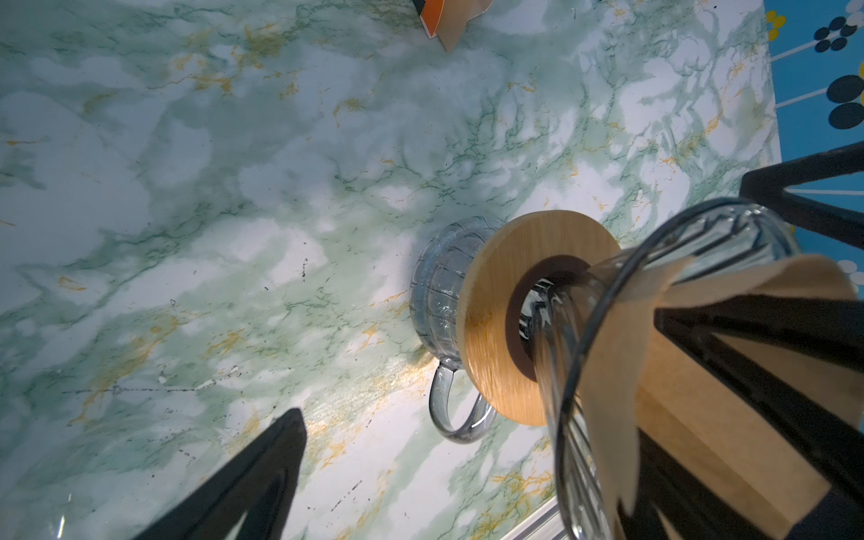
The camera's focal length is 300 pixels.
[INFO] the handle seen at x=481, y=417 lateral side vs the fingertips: Right.
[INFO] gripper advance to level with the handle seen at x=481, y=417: 4.4 in.
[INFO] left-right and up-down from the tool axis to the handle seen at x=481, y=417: Right: 1.1 in; down: 6.0 in.
